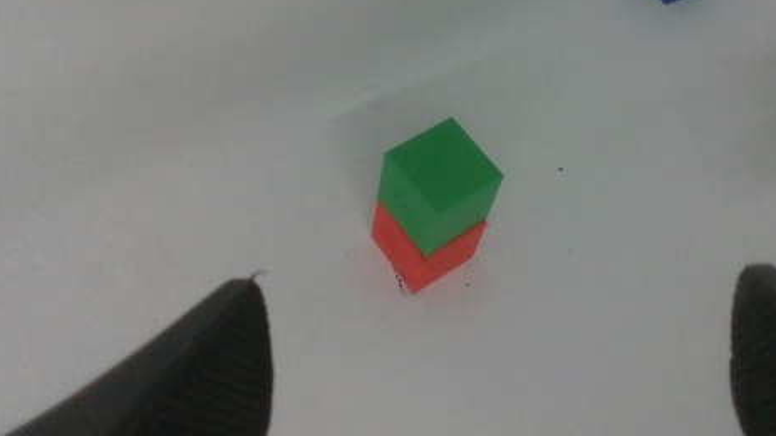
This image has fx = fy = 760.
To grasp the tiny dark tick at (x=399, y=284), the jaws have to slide left.
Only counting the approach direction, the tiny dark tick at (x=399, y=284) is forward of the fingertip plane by 32.4 cm.
